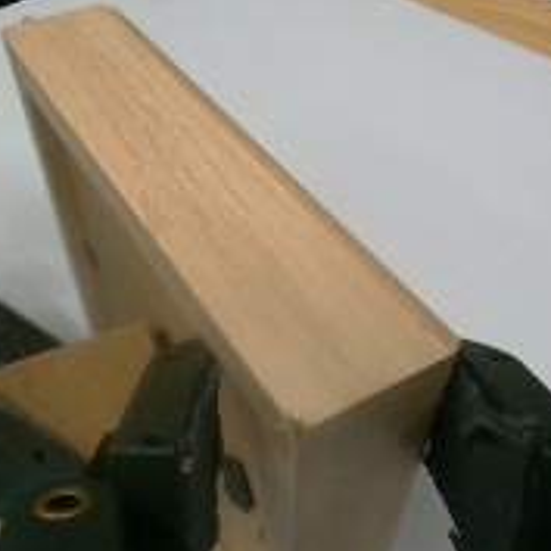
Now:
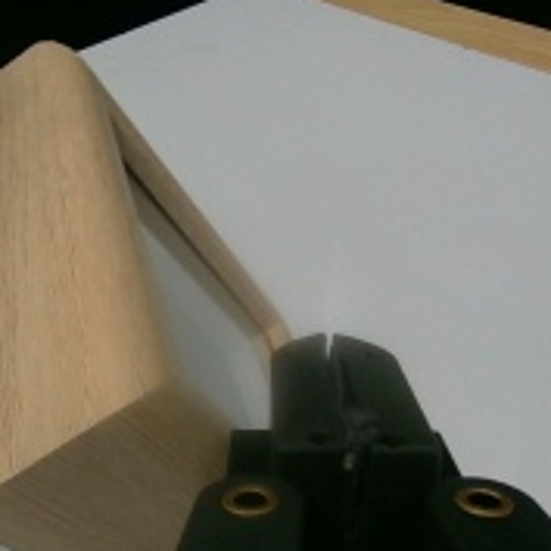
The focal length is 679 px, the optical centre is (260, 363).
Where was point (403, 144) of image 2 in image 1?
[354, 126]
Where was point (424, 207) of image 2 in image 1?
[368, 201]
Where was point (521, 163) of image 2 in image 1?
[475, 153]
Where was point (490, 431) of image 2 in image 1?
hidden
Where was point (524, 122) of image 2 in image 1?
[485, 104]
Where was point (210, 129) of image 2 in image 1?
hidden
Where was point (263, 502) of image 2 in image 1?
on the gripper
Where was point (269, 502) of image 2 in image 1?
on the gripper
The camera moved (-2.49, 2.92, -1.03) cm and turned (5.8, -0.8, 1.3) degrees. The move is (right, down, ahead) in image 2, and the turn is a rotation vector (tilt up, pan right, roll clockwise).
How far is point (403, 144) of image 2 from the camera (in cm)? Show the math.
Same point in image 1: (354, 126)
Lens distortion: small
Without the rotation = (354, 126) rotated by (-5.8, 0.8, -1.3) degrees = (356, 198)
Shift in y = 198 - 144 = 54 px
Pixels from centre = 198 - 363 = -165 px
Depth = (focal length * move down - pixels from centre * move ahead) / shift = (679 * 2.92 - (-165) * (-1.03)) / 54 = (1982.68 - 169.95) / 54 = 1812.73 / 54 = 33.6 cm
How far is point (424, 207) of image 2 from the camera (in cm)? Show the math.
Same point in image 1: (368, 201)
Lens distortion: small
Without the rotation = (368, 201) rotated by (-5.8, 0.8, -1.3) degrees = (373, 269)
Shift in y = 269 - 207 = 62 px
Pixels from centre = 269 - 363 = -94 px
Depth = (focal length * move down - pixels from centre * move ahead) / shift = (679 * 2.92 - (-94) * (-1.03)) / 62 = (1982.68 - 96.82) / 62 = 1885.86 / 62 = 30.4 cm
